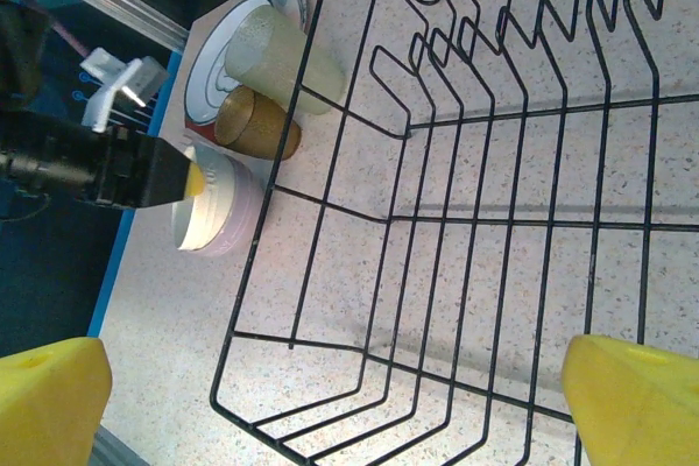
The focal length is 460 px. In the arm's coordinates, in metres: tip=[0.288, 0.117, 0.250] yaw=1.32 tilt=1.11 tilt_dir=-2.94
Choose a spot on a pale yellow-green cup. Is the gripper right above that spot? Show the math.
Pale yellow-green cup: at (286, 64)
Where the gripper would land: (620, 400)
Offset right in the picture ≈ -0.190 m
Offset up in the picture ≈ 0.301 m
Picture right, in the arm's axes = (cos(yaw), sin(yaw)) = (cos(1.32), sin(1.32)) = (0.248, 0.969)
Picture up, in the arm's axes = (-sin(yaw), cos(yaw)) = (-0.969, 0.248)
Move = offset right × picture right + offset up × picture up = -0.190 × (0.248, 0.969) + 0.301 × (-0.969, 0.248) = (-0.339, -0.109) m
Goal = tip + move = (0.288, 0.117) + (-0.339, -0.109) = (-0.051, 0.008) m
Distance to move = √((-0.339)² + (-0.109)²) = 0.356 m
Lined up (within 0.02 m)? 0.356 ≥ 0.02, so no
